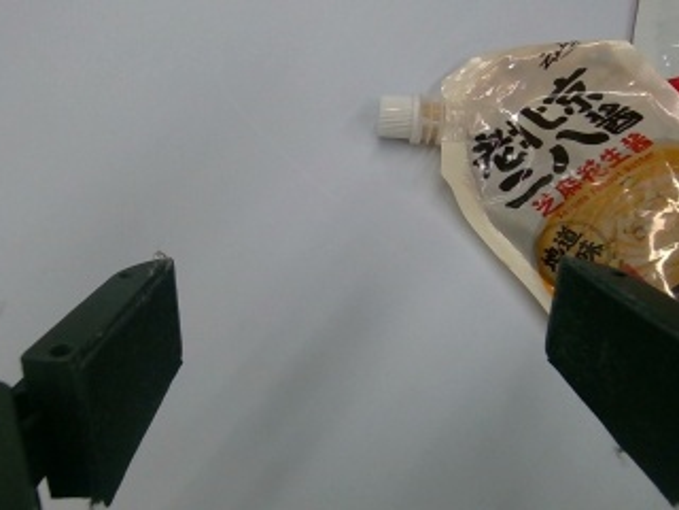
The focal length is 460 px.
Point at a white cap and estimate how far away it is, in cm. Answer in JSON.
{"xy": [399, 107], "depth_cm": 19.1}
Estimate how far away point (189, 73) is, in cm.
22.7
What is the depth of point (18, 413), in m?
0.064
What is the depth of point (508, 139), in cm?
18.7
